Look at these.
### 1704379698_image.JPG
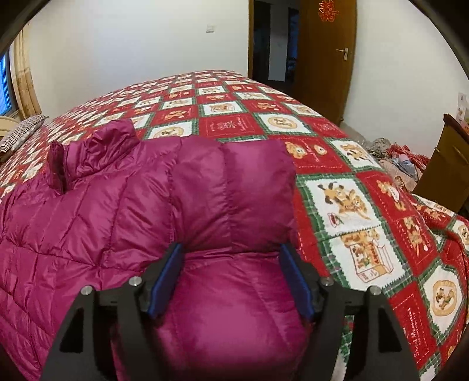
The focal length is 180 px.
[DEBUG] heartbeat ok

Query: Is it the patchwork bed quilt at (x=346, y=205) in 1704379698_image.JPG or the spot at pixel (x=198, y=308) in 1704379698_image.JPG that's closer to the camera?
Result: The spot at pixel (x=198, y=308) in 1704379698_image.JPG
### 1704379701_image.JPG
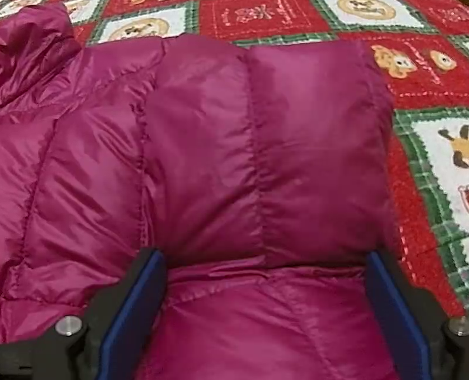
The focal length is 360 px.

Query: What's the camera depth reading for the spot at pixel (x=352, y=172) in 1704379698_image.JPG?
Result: About 17.8 cm
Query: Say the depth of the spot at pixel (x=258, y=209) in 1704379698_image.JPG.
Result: About 11.2 cm
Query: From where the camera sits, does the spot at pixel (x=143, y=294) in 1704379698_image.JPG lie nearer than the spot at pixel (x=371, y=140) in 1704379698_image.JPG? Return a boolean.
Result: True
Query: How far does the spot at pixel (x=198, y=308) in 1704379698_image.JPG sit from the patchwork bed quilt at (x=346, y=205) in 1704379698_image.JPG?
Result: About 14.9 cm
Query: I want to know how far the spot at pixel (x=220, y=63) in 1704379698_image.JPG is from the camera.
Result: About 145.9 cm
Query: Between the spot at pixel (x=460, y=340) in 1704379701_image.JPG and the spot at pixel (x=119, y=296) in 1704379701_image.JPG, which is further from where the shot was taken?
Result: The spot at pixel (x=119, y=296) in 1704379701_image.JPG
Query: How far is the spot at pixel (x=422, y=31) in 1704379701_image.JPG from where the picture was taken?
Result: About 22.1 cm
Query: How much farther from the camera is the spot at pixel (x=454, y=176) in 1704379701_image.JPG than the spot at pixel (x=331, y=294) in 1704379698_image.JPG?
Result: 7.4 cm
